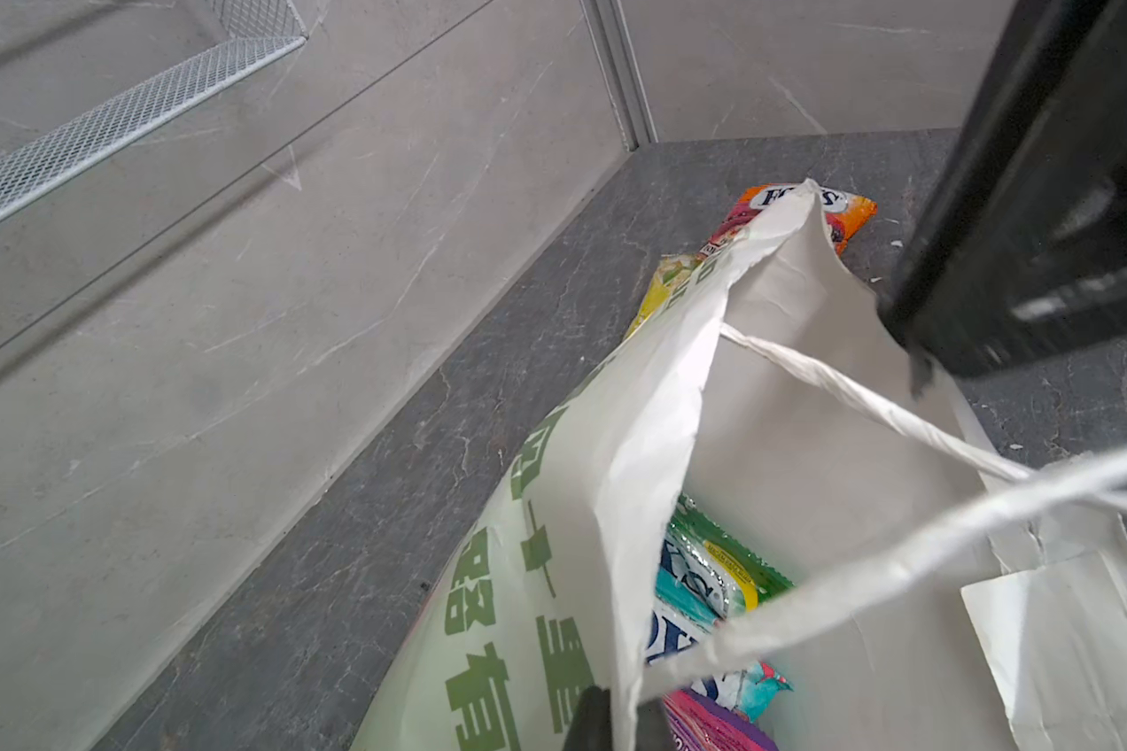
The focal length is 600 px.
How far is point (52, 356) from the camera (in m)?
0.408
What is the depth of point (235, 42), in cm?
42.6
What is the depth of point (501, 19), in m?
0.654
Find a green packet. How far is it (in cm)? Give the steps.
Location: (712, 564)
Opposite edges: (692, 595), (736, 540)
Size in pixels = √((736 − 692)² + (595 − 540)²) = 70 px
Physical size ≈ 3.0 cm
Distance from the camera = focal length × physical size ÷ size in pixels = 600 × 3.0 ÷ 70 = 25.7 cm
